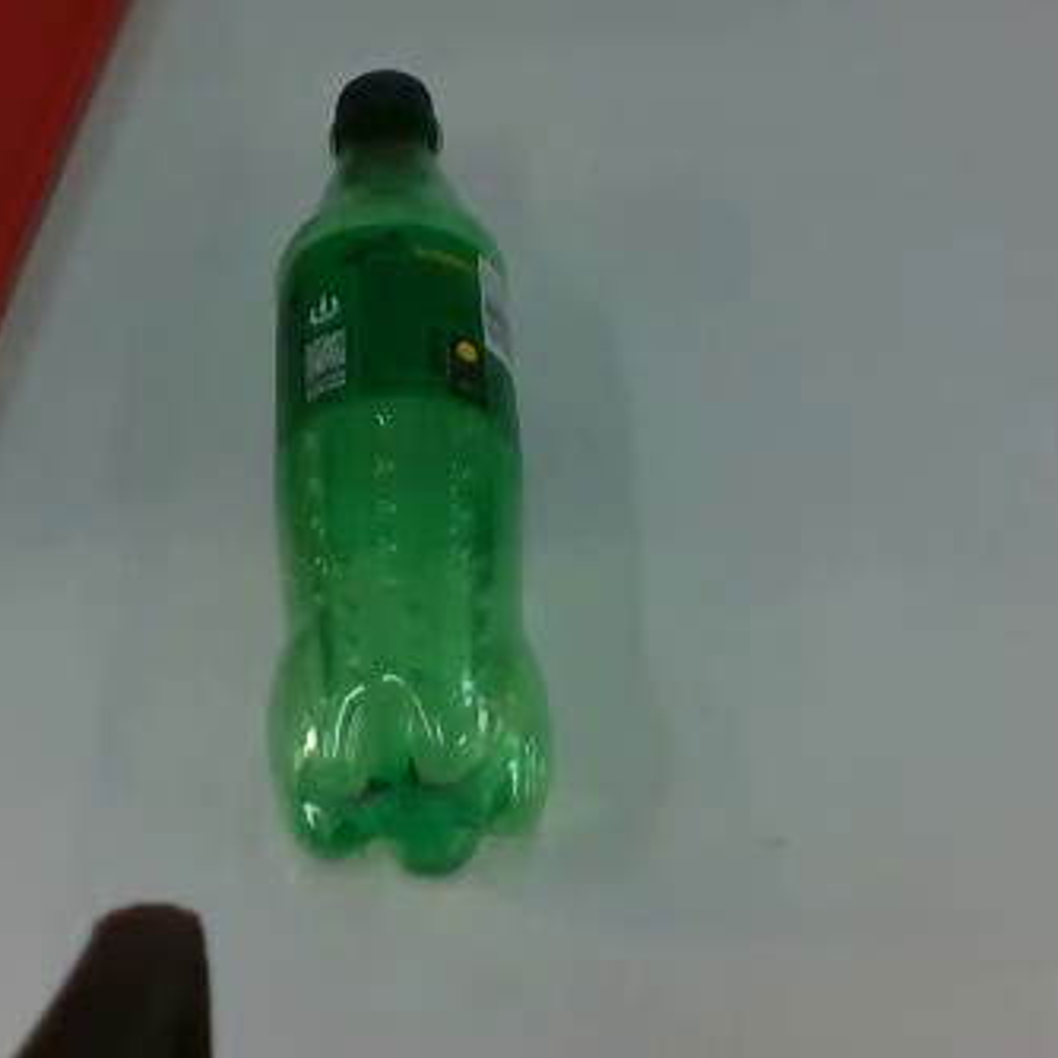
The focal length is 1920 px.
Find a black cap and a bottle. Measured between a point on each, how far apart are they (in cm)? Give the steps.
Black cap: pixel (381, 106), depth ≈ 54.7 cm
Bottle: pixel (410, 704), depth ≈ 41.8 cm
Difference in the image plane ≈ 15.7 cm
Depth difference = 54.7 - 41.8 = 12.9 cm
Distance = sqrt(difference in the image plane^2 + depth difference^2) = sqrt(15.7^2 + 12.9^2) = 20.3 cm
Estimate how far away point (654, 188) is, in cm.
57.8
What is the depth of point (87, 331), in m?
0.555
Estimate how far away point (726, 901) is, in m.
0.426
